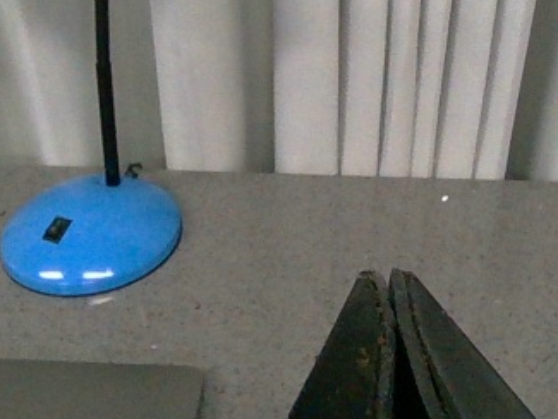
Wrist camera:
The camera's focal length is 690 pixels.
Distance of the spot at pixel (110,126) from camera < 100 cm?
Yes.

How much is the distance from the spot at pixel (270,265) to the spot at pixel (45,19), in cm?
It comes to 27.7 cm.

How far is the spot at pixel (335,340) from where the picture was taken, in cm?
It's about 8.2 cm away.

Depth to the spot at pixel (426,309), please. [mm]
89 mm or so.

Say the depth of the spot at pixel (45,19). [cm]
Estimated at 56.6 cm.

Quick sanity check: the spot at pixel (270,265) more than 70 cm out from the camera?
No.

